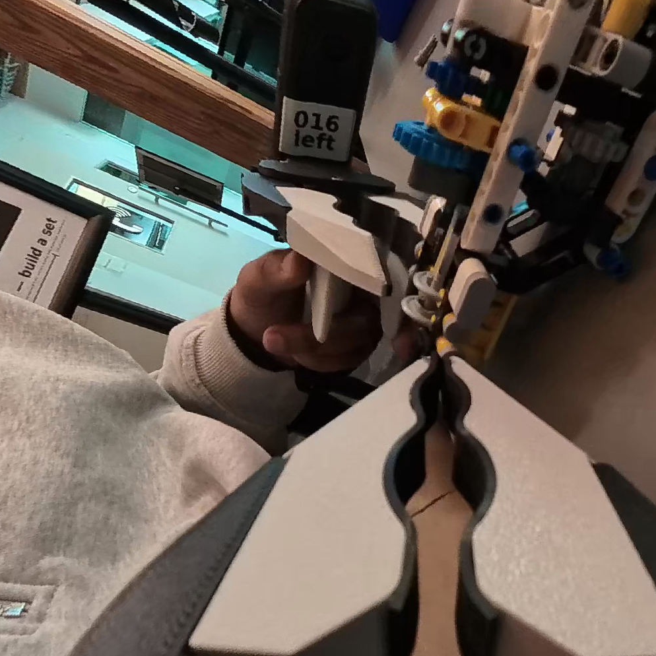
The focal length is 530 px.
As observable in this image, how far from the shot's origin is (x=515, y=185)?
12.8 cm

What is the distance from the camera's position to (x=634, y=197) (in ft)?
0.411

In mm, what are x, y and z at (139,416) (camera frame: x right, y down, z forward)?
(-107, 57, 347)

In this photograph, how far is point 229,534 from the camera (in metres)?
0.081

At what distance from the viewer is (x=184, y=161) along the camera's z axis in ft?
17.192

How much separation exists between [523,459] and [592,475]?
0.47 inches

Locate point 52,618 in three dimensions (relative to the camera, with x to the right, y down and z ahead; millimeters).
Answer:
(-109, 121, 231)

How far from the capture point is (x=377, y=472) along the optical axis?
8.9 centimetres

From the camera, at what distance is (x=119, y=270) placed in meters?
4.468

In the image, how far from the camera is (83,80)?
73.92 inches

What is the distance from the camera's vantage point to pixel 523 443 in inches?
3.57

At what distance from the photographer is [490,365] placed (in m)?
0.182

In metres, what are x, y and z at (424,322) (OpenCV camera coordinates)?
(0.032, -0.001, 0.166)
